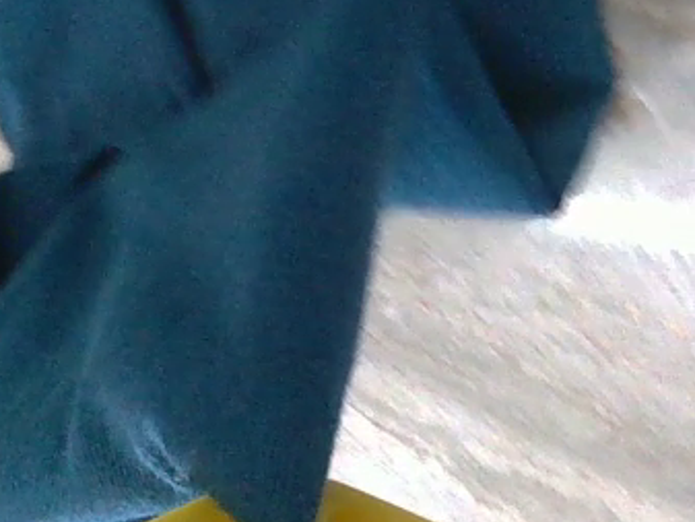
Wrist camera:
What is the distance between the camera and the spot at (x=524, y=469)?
215 millimeters

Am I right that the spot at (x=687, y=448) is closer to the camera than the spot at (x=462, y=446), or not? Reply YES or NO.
YES

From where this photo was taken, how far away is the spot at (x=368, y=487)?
262 millimeters

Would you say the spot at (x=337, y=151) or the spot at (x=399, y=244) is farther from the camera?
The spot at (x=399, y=244)

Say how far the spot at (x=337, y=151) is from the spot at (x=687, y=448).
105 millimeters

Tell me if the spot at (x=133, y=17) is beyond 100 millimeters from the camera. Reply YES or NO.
YES

